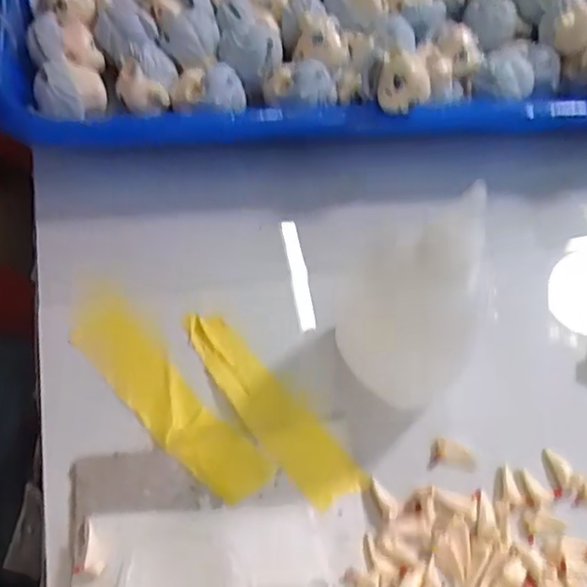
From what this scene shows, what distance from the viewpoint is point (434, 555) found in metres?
0.201

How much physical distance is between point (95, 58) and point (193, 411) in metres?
0.144

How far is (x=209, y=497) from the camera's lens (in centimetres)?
20.3

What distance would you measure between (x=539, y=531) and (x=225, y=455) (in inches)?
4.19

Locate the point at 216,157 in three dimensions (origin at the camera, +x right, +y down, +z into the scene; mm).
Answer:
(-30, -53, 268)

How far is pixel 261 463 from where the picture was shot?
21.1 centimetres

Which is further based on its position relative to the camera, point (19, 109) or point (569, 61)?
point (569, 61)

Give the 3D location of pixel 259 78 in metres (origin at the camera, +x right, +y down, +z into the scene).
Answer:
(-0.013, -0.083, 0.267)

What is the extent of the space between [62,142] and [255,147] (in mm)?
72

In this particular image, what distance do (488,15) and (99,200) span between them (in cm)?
18.2

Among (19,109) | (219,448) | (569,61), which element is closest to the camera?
(219,448)

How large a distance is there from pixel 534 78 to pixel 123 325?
191mm

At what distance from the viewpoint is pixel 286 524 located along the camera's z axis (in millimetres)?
198

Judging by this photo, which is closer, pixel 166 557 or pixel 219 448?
pixel 166 557

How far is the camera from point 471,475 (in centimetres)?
21.5

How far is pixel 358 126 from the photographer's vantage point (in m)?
0.262

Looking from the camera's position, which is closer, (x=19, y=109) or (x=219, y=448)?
(x=219, y=448)

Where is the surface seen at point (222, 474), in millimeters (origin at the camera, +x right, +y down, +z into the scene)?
(-23, 59, 208)

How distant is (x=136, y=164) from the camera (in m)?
0.262

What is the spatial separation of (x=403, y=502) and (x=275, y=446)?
4.6 cm

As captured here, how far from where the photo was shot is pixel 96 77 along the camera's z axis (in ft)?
0.853

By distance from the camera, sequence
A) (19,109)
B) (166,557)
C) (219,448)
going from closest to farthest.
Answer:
(166,557) < (219,448) < (19,109)

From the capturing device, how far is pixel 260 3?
0.288 metres
